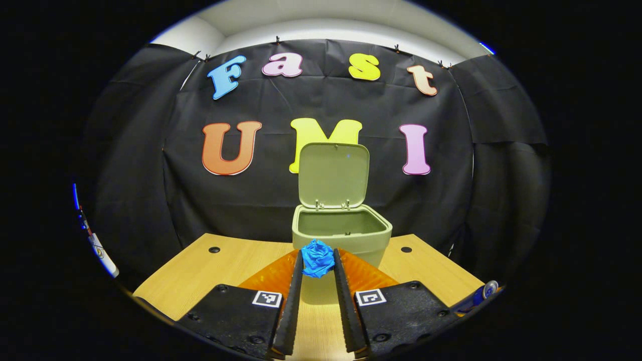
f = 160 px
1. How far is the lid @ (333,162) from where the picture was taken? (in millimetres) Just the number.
420
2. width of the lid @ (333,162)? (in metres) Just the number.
0.189
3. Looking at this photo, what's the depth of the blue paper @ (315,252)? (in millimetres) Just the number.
130
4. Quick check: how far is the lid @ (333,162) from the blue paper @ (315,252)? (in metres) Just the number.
0.322
